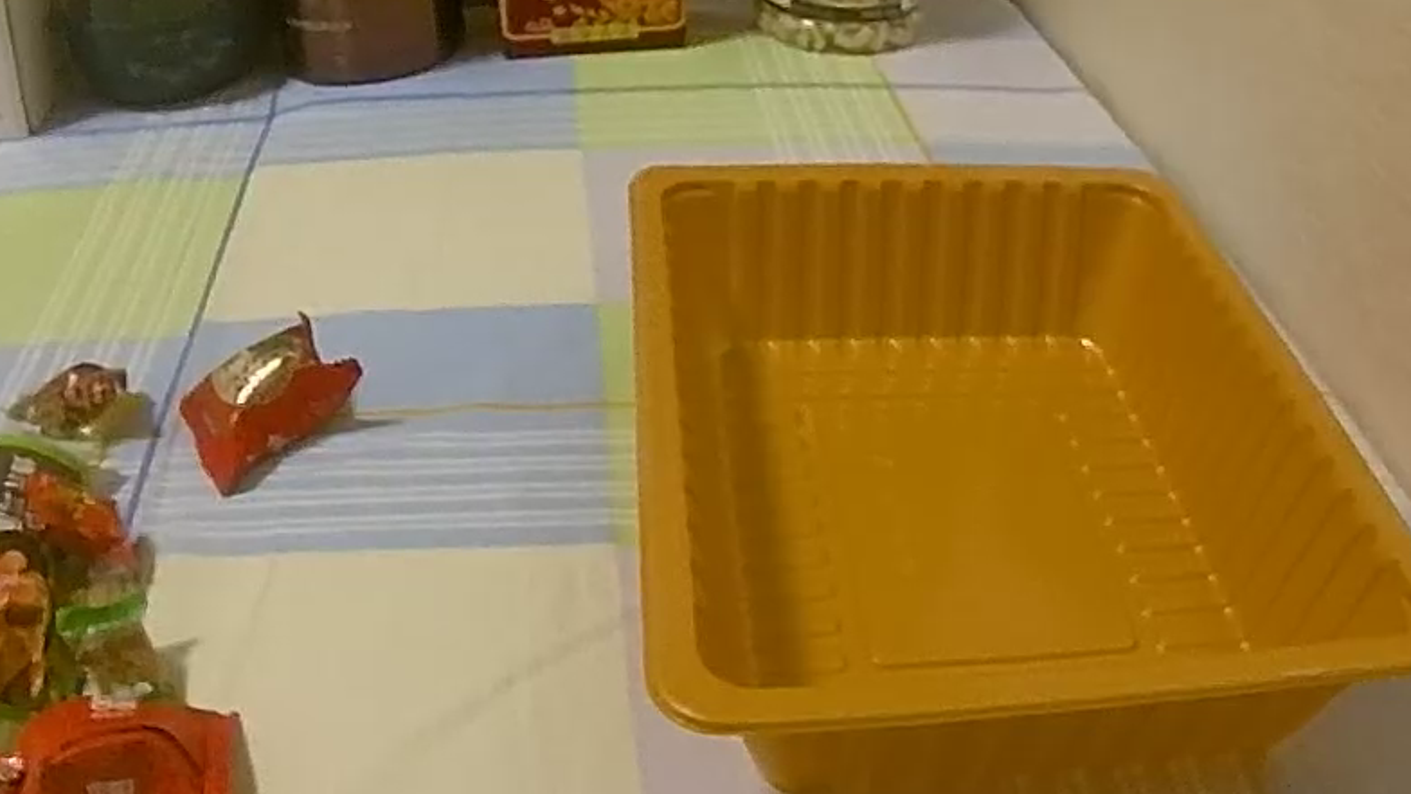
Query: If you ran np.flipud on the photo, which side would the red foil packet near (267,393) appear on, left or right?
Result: Left.
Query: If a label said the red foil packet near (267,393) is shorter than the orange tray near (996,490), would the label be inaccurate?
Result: No.
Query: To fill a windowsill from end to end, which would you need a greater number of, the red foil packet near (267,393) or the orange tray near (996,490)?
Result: The red foil packet.
